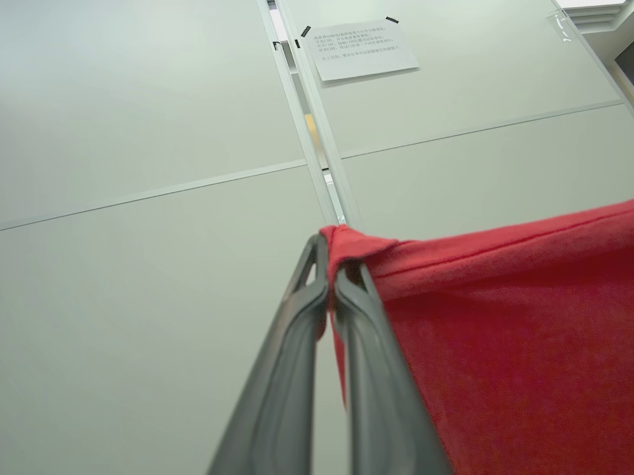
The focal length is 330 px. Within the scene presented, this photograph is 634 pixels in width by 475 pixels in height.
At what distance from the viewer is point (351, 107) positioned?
0.820 metres

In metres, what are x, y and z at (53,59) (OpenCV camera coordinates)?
(-0.672, -0.455, 0.785)

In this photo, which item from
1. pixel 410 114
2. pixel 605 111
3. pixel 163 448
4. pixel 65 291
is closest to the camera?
pixel 163 448

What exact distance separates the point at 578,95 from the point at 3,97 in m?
1.538

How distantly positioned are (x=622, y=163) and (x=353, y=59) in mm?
797

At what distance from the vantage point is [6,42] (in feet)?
2.577

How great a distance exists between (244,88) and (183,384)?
0.696 m

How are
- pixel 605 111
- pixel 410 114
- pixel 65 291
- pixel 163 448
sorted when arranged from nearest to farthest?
pixel 163 448 < pixel 65 291 < pixel 410 114 < pixel 605 111

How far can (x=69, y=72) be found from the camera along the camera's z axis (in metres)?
0.780

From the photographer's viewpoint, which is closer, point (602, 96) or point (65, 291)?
point (65, 291)

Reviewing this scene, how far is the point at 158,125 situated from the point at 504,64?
967 millimetres

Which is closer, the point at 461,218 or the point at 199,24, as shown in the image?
the point at 461,218

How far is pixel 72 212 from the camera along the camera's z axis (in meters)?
0.686

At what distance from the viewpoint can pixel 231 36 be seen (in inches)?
33.77

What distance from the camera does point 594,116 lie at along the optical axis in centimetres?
88.4

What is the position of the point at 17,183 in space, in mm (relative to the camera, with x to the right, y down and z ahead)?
(-664, -119, 692)

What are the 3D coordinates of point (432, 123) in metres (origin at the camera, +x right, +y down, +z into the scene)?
(0.303, -0.300, 0.827)

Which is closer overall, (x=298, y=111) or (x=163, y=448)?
(x=163, y=448)

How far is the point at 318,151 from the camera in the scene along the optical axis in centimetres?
79.1

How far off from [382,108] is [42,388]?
95.2 centimetres

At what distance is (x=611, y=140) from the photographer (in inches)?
34.06

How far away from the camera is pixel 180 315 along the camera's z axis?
2.143ft

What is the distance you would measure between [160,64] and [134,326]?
649 mm
